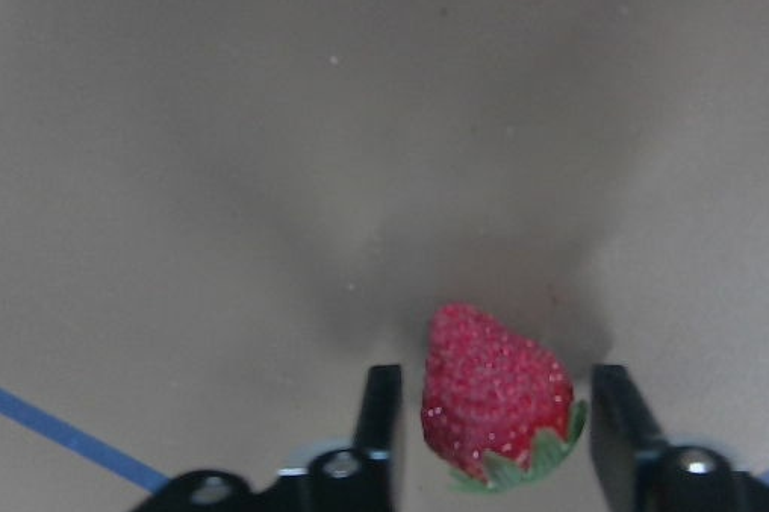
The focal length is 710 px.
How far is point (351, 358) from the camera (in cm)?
15.8
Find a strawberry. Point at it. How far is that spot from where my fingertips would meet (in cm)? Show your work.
Where the fingertips would meet: pixel (497, 407), depth ≈ 15.9 cm
Strawberry: pixel (500, 415), depth ≈ 12.9 cm
Ahead = object depth − fingertip depth = 12.9 − 15.9 = -3.0 cm
Right of the fingertips ≈ -0.2 cm
Down from the fingertips ≈ -0.6 cm
Distance = √(ahead² + right² + down²) = √((-3.0)² + (-0.2)² + (-0.6)²) = 3.1 cm
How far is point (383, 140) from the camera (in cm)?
12.9
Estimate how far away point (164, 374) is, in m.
0.167
